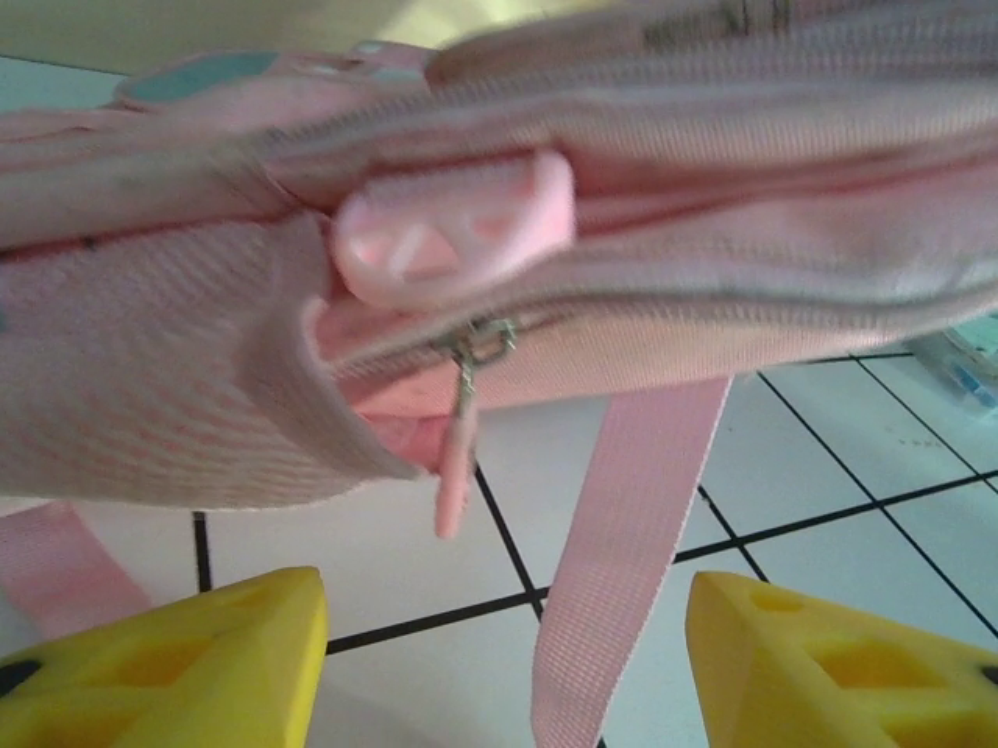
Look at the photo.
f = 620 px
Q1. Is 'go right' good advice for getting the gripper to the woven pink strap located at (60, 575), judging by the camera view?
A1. no

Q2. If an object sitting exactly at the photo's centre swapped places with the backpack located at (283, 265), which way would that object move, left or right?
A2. left

